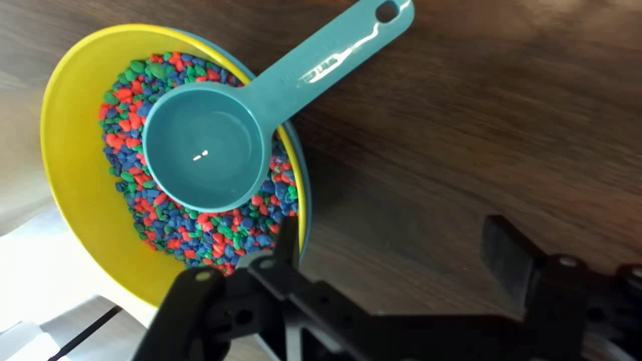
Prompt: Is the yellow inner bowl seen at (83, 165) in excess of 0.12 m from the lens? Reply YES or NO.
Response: YES.

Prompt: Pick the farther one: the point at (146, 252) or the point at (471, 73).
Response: The point at (146, 252).

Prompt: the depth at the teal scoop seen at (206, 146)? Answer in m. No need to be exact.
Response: 0.18 m.

